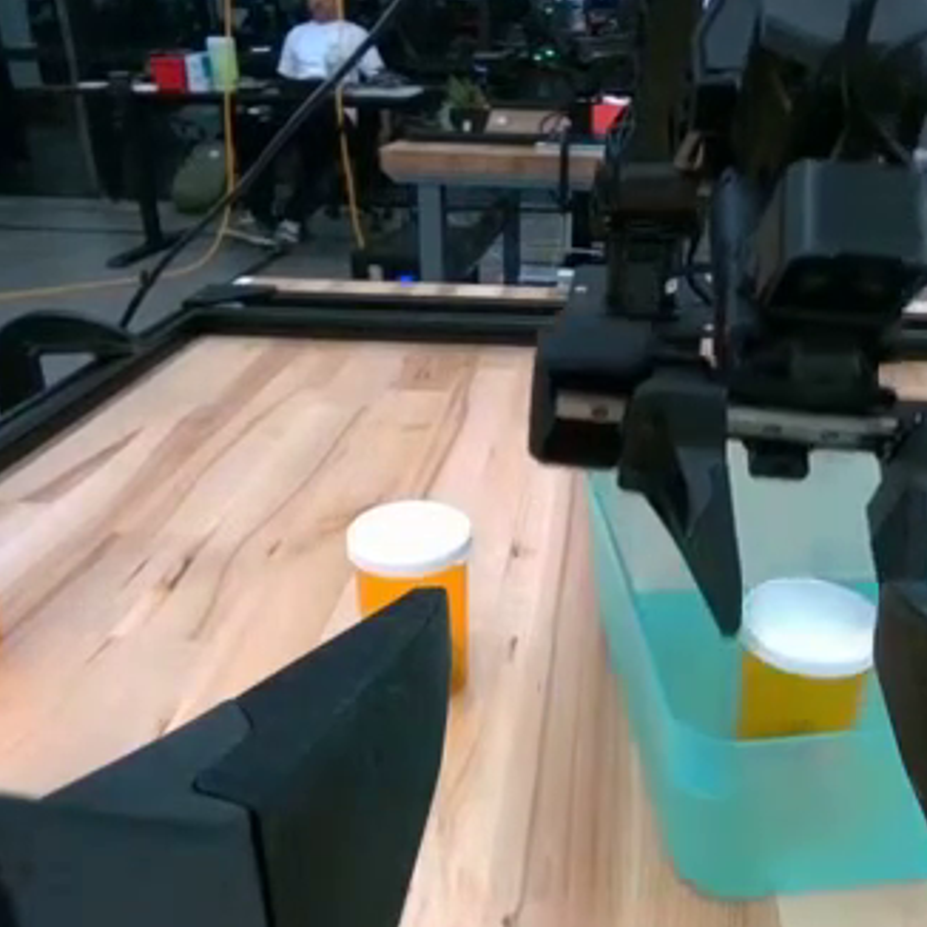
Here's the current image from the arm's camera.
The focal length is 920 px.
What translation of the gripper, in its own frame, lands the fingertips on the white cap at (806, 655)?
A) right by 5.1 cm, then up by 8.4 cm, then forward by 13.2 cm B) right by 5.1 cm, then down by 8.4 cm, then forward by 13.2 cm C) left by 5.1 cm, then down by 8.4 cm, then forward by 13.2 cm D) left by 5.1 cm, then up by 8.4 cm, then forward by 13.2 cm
B)
